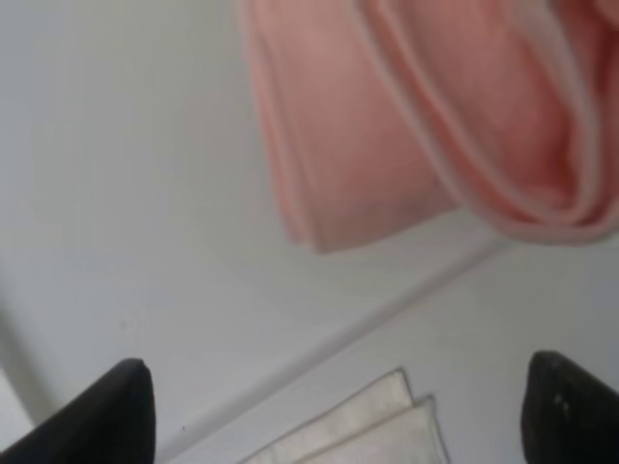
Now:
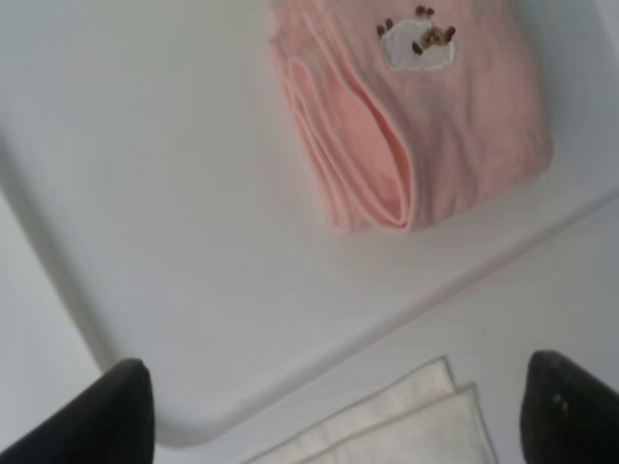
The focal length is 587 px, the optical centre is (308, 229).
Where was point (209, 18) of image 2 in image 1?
out of view
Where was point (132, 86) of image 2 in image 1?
[53, 72]
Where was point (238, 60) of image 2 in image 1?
[177, 45]
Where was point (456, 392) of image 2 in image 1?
[413, 405]
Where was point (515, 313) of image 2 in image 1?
[474, 320]
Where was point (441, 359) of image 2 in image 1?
[398, 370]
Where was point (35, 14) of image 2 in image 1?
out of view
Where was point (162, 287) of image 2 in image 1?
[89, 303]
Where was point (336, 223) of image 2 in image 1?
[287, 228]
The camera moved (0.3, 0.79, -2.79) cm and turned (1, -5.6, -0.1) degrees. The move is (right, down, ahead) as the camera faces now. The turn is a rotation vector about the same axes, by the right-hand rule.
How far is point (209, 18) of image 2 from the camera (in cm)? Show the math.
Match in image 1: out of view, so can't triangulate
Depth by eye ≈ 30.1 cm
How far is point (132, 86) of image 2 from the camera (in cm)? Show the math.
Match in image 1: (53, 72)
Lens distortion: small
Without the rotation = (53, 72) rotated by (-1, 5.6, 0.1) degrees = (120, 88)
Disparity in x = 120 - 132 = -12 px
Pixels from centre = 120 - 308 = -188 px
Depth = (focal length × move right - pixels from centre × move ahead) / disparity = (587 × 0.3 - (-188) × (-2.79)) / (-12) = (176.1 - 524.52) / (-12) = -348.42 / (-12) = 29.0 cm
